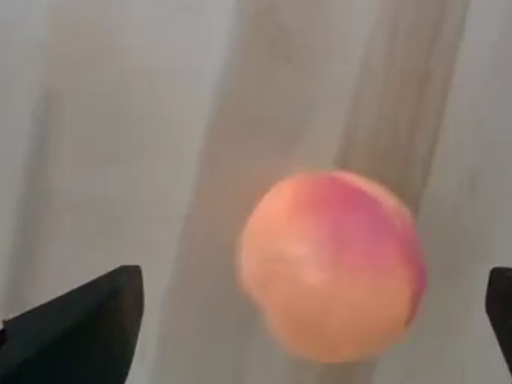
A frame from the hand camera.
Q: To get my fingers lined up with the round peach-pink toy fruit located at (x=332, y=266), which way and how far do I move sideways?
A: 0.008 metres right
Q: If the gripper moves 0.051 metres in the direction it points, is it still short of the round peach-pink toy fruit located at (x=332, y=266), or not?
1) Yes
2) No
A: 2
